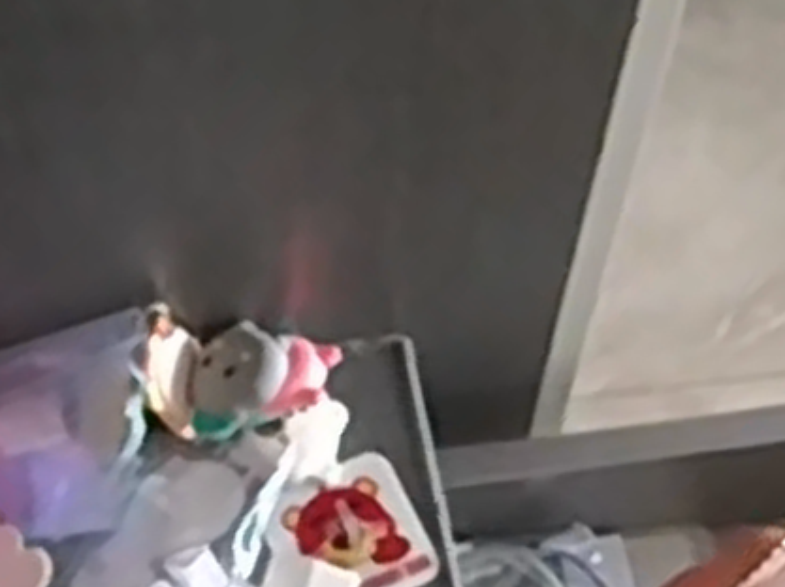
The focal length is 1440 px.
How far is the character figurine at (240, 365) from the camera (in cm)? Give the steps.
Opposite edges: (139, 363), (322, 395)
True span: about 7.2 cm
Span in pixels = sqrt((322 - 139)^2 + (395 - 363)^2) = 186 px
Depth = focal length * true span / span in pixels = 1440 * 7.2 / 186 = 55.7 cm
